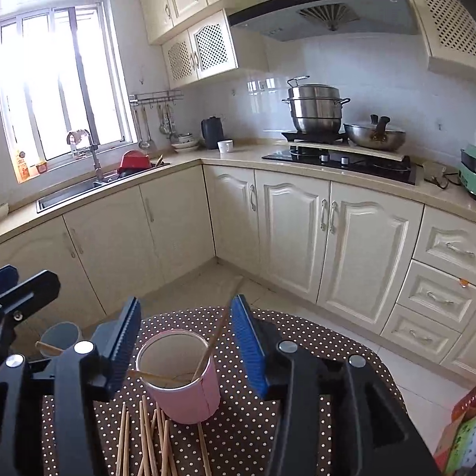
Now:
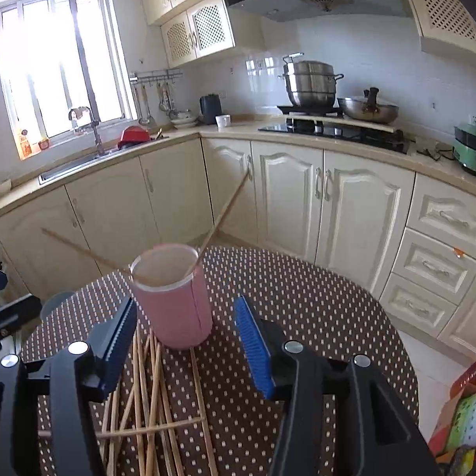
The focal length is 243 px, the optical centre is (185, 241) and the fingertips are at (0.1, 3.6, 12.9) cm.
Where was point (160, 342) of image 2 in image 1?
[167, 418]
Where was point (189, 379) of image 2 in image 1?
[197, 455]
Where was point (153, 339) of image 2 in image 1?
[161, 414]
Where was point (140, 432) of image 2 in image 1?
out of view
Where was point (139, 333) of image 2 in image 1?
[145, 405]
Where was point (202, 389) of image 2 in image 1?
[210, 465]
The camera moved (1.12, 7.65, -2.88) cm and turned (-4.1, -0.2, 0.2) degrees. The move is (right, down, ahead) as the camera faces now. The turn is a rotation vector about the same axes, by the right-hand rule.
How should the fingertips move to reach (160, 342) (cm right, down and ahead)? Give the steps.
In image 1: (167, 418)
Lens distortion: too large to triangulate
Depth ≈ 30.0 cm
Right of the camera ≈ -3.4 cm
Down from the camera ≈ 13.5 cm
From the fingertips = (right, down, depth) − fingertips = (-3.4, 13.5, 30.0) − (0.1, 3.6, 12.9) = (-3.5, 9.9, 17.1) cm
If I closed now, would that point be between the fingertips? no
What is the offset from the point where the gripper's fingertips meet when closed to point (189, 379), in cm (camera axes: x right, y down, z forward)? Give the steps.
In image 1: (197, 455)
Lens distortion: too large to triangulate
Depth ≈ 24.7 cm
Right of the camera ≈ 0.4 cm
Down from the camera ≈ 16.0 cm
From the fingertips = (right, down, depth) − fingertips = (0.4, 16.0, 24.7) − (0.1, 3.6, 12.9) = (0.3, 12.4, 11.8) cm
If I closed now, would that point be between the fingertips? no
